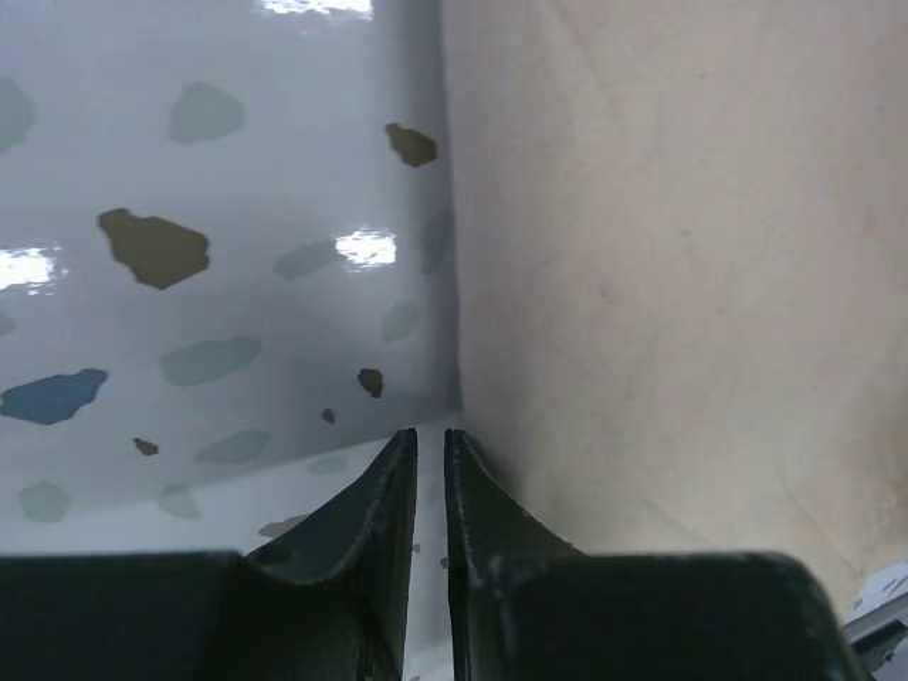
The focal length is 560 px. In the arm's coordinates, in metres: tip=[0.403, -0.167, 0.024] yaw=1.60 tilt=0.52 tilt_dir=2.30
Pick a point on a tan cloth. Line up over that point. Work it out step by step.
Tan cloth: pixel (683, 170)
Going straight down, the gripper lands at: (419, 414)
Gap right in the image ≈ 0.072 m
Gap up in the image ≈ 0.064 m
Image right, in the arm's axes = (cos(yaw), sin(yaw)) = (cos(1.60), sin(1.60)) = (-0.029, 1.000)
Image up, in the arm's axes = (-sin(yaw), cos(yaw)) = (-1.000, -0.029)
Move = gap right * image right + gap up * image up = 0.072 * (-0.029, 1.000) + 0.064 * (-1.000, -0.029) = (-0.066, 0.070) m
Goal = tip + move = (0.403, -0.167) + (-0.066, 0.070) = (0.337, -0.097) m
Length of the move = sqrt((-0.066)^2 + 0.070^2) = 0.096 m
Lined up already (within 0.02 m)? 0.096 >= 0.02, so no
